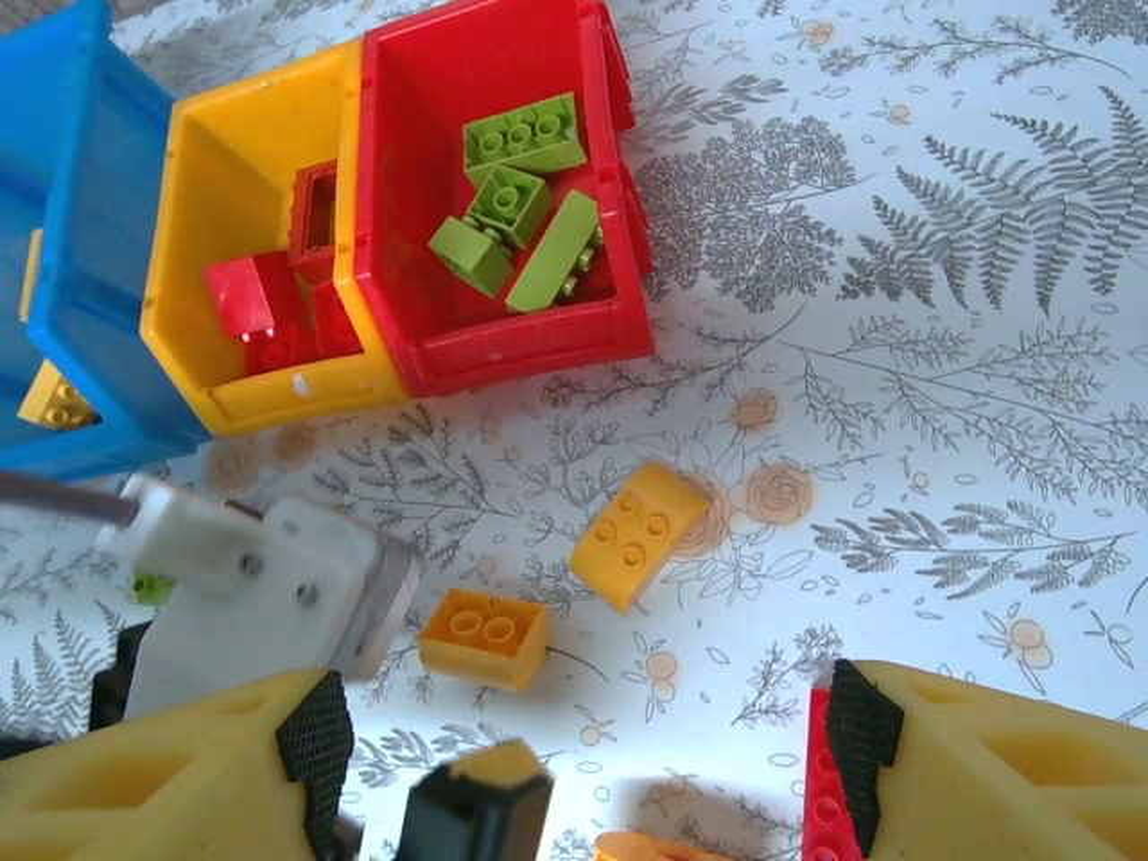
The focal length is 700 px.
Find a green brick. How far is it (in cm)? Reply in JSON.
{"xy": [531, 139], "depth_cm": 36.6}
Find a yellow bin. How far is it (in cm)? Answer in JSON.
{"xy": [241, 139], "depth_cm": 39.3}
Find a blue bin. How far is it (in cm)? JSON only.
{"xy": [85, 115], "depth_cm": 34.8}
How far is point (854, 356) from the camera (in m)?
0.307
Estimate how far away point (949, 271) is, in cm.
30.5
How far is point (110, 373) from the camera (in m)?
0.335
